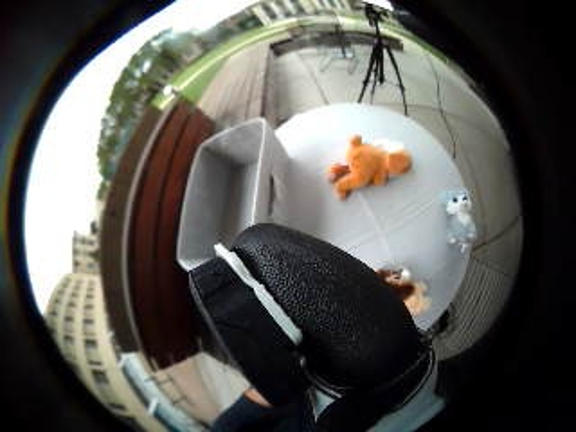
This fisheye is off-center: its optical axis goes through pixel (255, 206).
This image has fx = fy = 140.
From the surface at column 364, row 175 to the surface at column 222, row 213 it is four hundred eight millimetres.
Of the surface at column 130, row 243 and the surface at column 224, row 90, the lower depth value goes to the surface at column 130, row 243.
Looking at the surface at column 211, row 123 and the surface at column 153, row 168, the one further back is the surface at column 211, row 123.
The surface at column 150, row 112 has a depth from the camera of one thousand thirty-four millimetres.
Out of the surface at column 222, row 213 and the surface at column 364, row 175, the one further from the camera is the surface at column 222, row 213.
